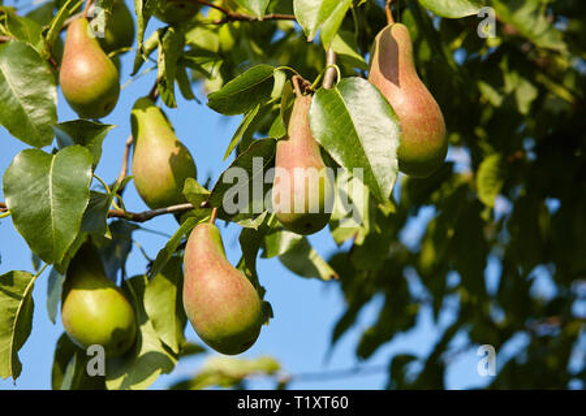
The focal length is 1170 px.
The hanging pear at (408, 103) nearer to the lens than the thin twig at (149, 213)? Return JSON. -> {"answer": true}
The green leaf at (358, 131) nearer to the lens than the point at (111, 46)? Return JSON. -> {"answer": true}
The point at (237, 207) nearer to the lens than the point at (522, 1)? Return JSON. -> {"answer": true}
Is the point at (360, 118) in excess of 60cm from the lens? Return JSON. -> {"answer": true}
Find the real distance, not the image one, between the hanging pear at (408, 103) and the green leaf at (358, 131). (in cm) Return JSON. -> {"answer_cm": 5.0}
distance from the point at (522, 1) to the thin twig at (149, 213), in cm? Return JSON. -> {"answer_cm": 56.3}
